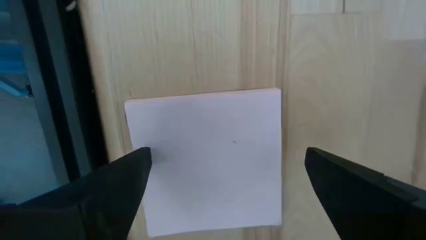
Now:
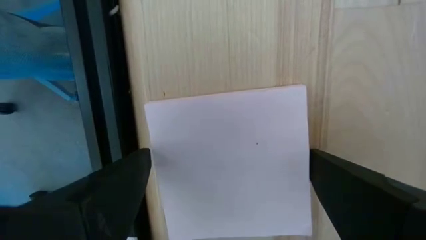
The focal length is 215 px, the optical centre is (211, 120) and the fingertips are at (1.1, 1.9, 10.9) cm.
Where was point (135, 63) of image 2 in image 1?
[98, 61]
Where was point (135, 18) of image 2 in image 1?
[96, 15]
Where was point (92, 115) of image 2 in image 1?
[51, 112]
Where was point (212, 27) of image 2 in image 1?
[177, 28]
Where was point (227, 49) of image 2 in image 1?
[193, 49]
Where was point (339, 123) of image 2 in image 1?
[296, 118]
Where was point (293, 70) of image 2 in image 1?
[255, 70]
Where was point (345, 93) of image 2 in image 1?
[301, 90]
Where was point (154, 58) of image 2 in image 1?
[118, 57]
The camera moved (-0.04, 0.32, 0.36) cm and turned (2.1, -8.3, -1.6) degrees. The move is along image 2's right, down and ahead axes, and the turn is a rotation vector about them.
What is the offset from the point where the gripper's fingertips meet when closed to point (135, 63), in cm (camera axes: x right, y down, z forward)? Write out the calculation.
Match in image 1: (98, 61)
Lens distortion: small
With the camera's turn undone = (98, 61) rotated by (-2.1, 8.3, 1.6) degrees = (137, 70)
Shift in y = 70 - 63 = 7 px, too small to triangulate
Depth by eye ~ 10.1 cm
Right of the camera = (x - centre x) * depth / focal length = (135 - 211) * 10.1 / 215 = -3.6 cm
Down from the camera = (y - centre y) * depth / focal length = (63 - 120) * 10.1 / 215 = -2.7 cm
From the fingertips = (right, down, depth) - fingertips = (-3.6, -2.7, 10.1) - (1.1, 1.9, 10.9) = (-4.7, -4.6, -0.8) cm
Between the fingers? no
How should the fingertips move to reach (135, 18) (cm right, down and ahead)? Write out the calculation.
Match in image 1: (96, 15)
Lens distortion: small
With the camera's turn undone = (96, 15) rotated by (-2.1, 8.3, 1.6) degrees = (137, 28)
Shift in y = 28 - 18 = 10 px
Pixels from centre = 28 - 120 = -92 px
Depth = (focal length * move down - pixels from centre * move ahead) / shift = (215 * 0.32 - (-92) * 0.36) / 10 = (68.8 - (-33.12)) / 10 = 101.92 / 10 = 10.2 cm
Right of the camera = (x - centre x) * depth / focal length = (135 - 211) * 10.2 / 215 = -3.6 cm
Down from the camera = (y - centre y) * depth / focal length = (18 - 120) * 10.2 / 215 = -4.8 cm
From the fingertips = (right, down, depth) - fingertips = (-3.6, -4.8, 10.2) - (1.1, 1.9, 10.9) = (-4.7, -6.7, -0.7) cm
Between the fingers? no
